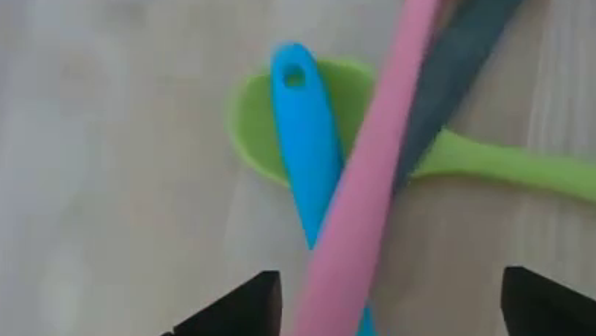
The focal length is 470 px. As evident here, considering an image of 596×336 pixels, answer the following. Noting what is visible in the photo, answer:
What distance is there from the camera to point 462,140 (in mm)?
140

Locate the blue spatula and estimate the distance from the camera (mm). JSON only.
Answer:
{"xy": [308, 146], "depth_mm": 141}

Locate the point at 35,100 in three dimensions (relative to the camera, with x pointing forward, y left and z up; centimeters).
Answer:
(18.7, 9.7, 2.5)

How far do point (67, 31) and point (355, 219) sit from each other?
0.135m

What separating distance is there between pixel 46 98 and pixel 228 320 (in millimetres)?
144

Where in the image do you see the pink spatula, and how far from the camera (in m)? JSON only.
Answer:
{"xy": [363, 183], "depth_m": 0.128}

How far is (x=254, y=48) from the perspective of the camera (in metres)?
0.172

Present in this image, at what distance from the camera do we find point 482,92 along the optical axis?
153 millimetres

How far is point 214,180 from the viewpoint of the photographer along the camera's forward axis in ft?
0.552

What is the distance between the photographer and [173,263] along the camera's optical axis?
167mm

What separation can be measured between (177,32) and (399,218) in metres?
0.104

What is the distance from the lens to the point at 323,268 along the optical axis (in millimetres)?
124

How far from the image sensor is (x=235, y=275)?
16.2cm

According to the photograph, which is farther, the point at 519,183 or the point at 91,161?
the point at 91,161

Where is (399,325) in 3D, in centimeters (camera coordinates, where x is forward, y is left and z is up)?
(14.8, -3.3, -5.1)

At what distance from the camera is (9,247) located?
0.592 ft

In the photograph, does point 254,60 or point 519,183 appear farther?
point 254,60

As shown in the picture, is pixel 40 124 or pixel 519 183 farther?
pixel 40 124

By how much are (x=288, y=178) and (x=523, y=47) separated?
3.50 inches
